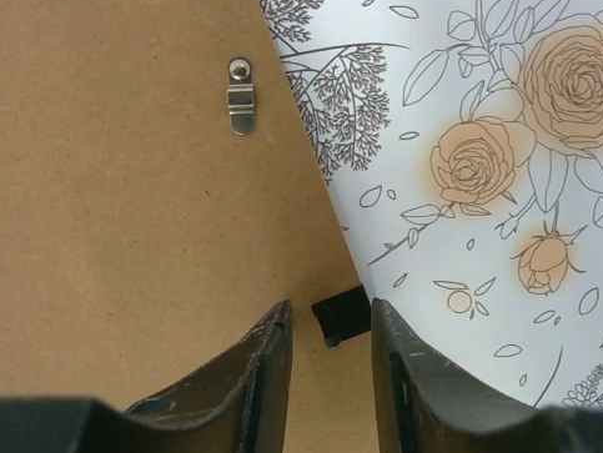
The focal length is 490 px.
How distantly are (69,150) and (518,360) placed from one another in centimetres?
15.7

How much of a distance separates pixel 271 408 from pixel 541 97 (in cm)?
12.3

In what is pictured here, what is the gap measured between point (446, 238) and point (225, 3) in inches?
3.89

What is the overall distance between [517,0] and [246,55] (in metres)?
0.085

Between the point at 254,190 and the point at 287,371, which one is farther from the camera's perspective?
the point at 254,190

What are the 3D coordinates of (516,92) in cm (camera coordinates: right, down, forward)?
(6.7, -4.2, 14.9)

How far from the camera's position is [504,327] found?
153mm

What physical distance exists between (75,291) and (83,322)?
1.0 cm

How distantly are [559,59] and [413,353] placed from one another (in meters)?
0.109

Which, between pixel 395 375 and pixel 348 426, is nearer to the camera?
pixel 395 375

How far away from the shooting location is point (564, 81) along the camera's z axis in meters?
0.149

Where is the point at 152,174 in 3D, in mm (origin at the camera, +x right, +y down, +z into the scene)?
(-46, -16, 156)

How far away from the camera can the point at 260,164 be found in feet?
0.505

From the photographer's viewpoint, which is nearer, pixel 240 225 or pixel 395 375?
pixel 395 375

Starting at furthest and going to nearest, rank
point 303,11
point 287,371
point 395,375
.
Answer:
point 303,11 → point 287,371 → point 395,375

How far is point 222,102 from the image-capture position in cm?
15.4

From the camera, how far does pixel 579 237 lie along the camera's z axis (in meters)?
0.151

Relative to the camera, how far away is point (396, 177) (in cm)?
15.3

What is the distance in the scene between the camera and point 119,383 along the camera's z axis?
160 millimetres

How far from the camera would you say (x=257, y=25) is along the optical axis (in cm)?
15.2

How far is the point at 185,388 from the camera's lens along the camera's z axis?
3.32 inches

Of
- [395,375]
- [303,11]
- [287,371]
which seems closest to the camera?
[395,375]

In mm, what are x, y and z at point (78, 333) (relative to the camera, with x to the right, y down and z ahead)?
(-71, 35, 160)
